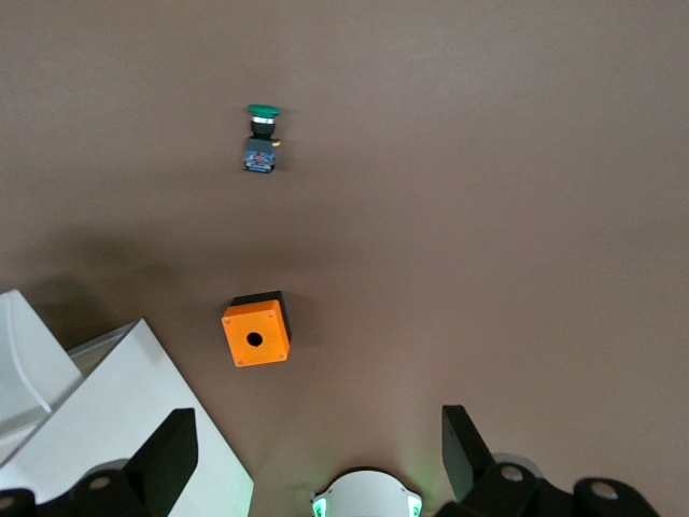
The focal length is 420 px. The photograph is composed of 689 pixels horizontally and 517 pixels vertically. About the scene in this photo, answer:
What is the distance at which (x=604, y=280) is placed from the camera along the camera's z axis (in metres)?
0.588

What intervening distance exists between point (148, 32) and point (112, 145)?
0.146m

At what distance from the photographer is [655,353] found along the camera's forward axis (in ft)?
2.062

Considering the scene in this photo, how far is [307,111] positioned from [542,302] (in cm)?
42.1

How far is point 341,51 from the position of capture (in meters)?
0.491

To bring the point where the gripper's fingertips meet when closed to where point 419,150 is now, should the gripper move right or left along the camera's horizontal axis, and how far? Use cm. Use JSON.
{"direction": "right", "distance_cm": 10.3}

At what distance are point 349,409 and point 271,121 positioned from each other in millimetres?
452

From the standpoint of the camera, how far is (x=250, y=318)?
0.545 m

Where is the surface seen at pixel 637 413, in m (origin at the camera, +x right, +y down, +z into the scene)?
(0.470, 0.247, 0.667)

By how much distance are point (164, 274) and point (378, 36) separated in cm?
42.4

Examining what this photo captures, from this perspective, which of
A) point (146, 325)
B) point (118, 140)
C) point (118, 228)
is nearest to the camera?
point (118, 140)

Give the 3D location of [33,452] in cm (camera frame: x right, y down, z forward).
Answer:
(-28.3, 17.4, 37.3)

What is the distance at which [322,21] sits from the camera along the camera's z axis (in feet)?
1.576

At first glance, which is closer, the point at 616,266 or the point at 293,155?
the point at 293,155

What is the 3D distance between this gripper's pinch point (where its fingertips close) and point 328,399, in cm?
52.6

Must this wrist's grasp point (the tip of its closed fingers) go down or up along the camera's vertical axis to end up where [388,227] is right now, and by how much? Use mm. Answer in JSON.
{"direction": "up", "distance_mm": 104}

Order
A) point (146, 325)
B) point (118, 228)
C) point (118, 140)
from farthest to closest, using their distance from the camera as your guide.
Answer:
point (146, 325)
point (118, 228)
point (118, 140)

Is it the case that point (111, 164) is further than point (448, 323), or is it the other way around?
point (448, 323)

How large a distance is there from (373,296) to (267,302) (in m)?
0.149

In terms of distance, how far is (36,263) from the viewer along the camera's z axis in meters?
0.587

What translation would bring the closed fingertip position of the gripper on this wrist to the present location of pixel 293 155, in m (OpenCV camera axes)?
(-0.058, -0.194, 0.370)

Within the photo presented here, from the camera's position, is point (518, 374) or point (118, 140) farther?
point (518, 374)

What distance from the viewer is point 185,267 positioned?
0.588 metres

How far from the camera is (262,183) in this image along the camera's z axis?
54.6 cm

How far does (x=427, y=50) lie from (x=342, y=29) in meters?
0.103

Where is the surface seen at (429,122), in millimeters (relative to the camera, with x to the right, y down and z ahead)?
(102, -172, 518)

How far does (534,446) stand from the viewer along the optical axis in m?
0.693
